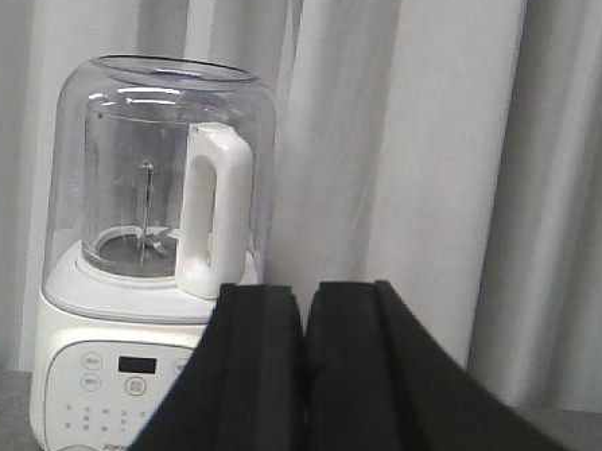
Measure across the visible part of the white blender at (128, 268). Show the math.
Physical size ≈ 20.3 cm
Endpoints: (44, 261), (260, 281)
Size in pixels = √((260 - 44)² + (281 - 261)²) = 217 px
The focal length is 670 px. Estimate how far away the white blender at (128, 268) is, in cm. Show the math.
Distance = focal length × physical size / size in pixels = 670 × 20.3 / 217 = 62.7 cm
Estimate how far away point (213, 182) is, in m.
0.58
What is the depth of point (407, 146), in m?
0.74
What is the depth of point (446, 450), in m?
0.07
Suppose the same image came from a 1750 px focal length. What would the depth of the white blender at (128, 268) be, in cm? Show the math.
Distance = focal length × physical size / size in pixels = 1750 × 20.3 / 217 = 163.7 cm
